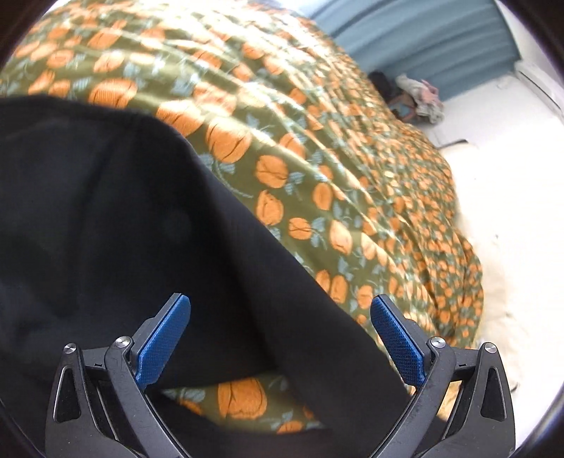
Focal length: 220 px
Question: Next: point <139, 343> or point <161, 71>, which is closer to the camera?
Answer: Point <139, 343>

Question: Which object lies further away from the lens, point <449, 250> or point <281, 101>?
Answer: Point <449, 250>

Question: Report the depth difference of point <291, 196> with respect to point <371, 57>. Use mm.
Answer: -1045mm

